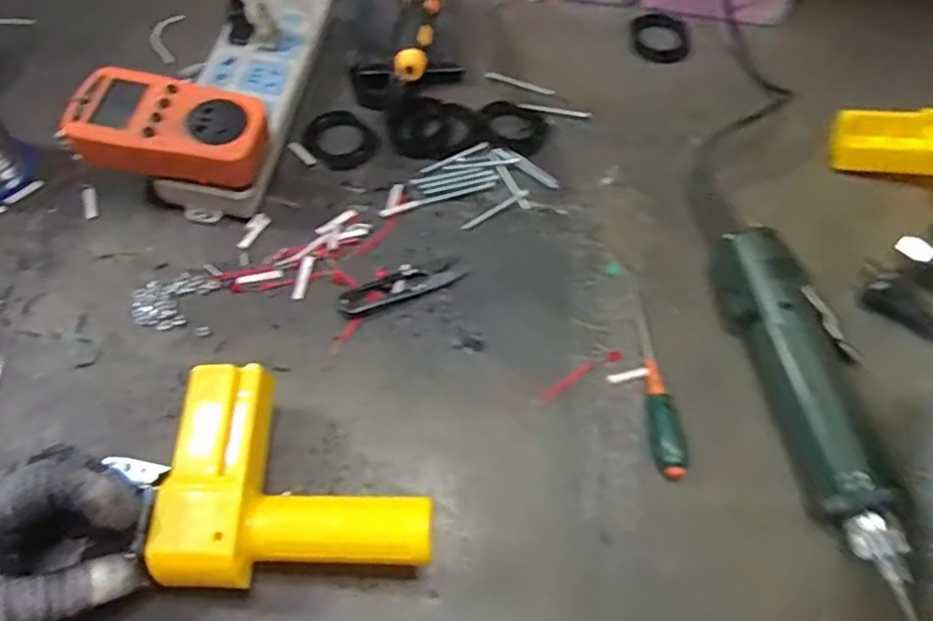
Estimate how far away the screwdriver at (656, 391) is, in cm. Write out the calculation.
Opposite edges: (635, 297), (686, 471)
Actual span across the view ≈ 11.7 cm
Apparent span = √((686 − 635)² + (471 − 297)²) = 181 px
Focal length ≈ 650 px
Distance = focal length × actual span / apparent span = 650 × 11.7 / 181 = 42.0 cm
